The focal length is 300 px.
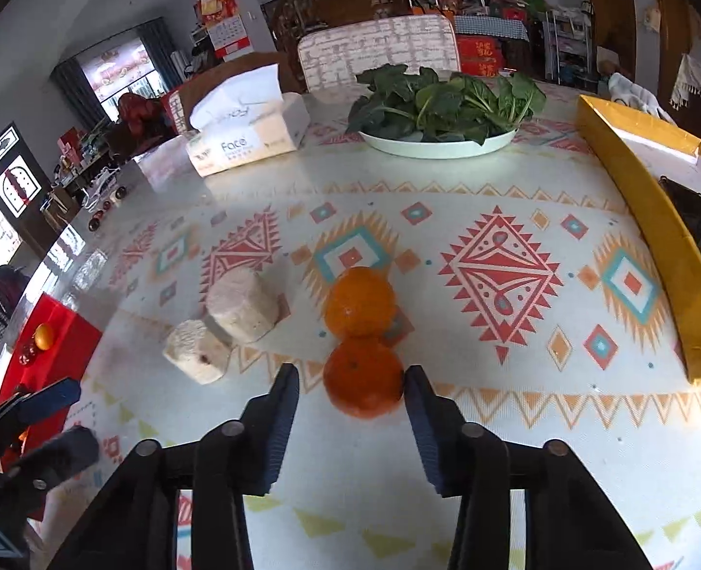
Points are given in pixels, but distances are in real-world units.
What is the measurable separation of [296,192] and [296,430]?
0.650 feet

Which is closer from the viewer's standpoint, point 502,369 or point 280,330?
point 502,369

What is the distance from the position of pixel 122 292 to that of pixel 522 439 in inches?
13.57

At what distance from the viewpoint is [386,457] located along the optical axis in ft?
0.365

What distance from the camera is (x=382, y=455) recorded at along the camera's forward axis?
11.2cm

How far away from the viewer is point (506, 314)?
0.137m

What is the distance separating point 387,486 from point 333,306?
0.082 metres

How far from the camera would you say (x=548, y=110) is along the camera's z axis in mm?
275

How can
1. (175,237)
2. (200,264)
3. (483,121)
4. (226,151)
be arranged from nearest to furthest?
1. (483,121)
2. (200,264)
3. (175,237)
4. (226,151)

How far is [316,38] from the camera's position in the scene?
0.585 meters

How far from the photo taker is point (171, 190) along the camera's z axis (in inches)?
14.48

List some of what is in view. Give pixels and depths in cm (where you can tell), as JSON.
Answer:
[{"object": "patterned tabletop", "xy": [524, 414], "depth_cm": 10.5}, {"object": "tissue box", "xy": [246, 133], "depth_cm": 28.9}, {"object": "gold box", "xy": [655, 230]}]

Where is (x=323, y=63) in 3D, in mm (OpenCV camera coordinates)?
(-69, -586, 628)

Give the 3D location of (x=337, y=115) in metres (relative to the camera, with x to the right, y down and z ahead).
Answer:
(-0.018, -0.235, 0.366)

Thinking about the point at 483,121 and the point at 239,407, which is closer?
the point at 239,407

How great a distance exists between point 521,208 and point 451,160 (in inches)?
3.20

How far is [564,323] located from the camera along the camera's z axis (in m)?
0.124

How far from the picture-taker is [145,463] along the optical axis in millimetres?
55
